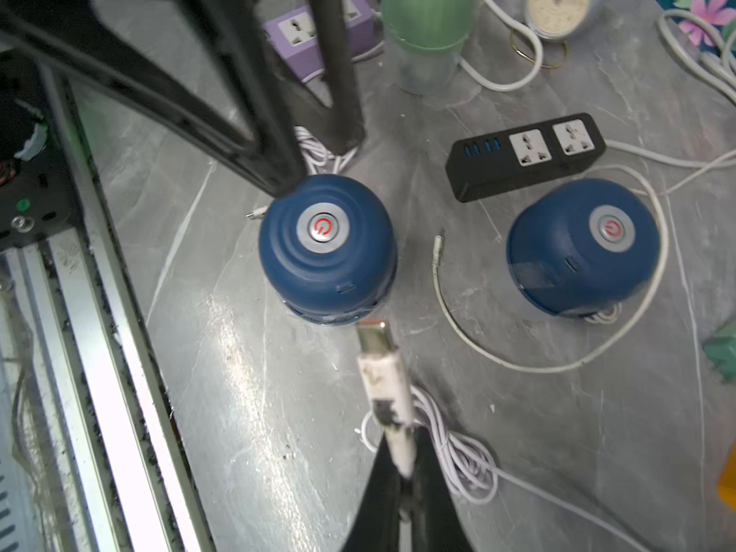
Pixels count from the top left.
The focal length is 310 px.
pixel (492,526) compared to pixel (208,192), nearer: pixel (492,526)
pixel (253,529) depth (from camera): 24 cm
foreground pick, pixel (103,165) vs pixel (467,489): pixel (467,489)
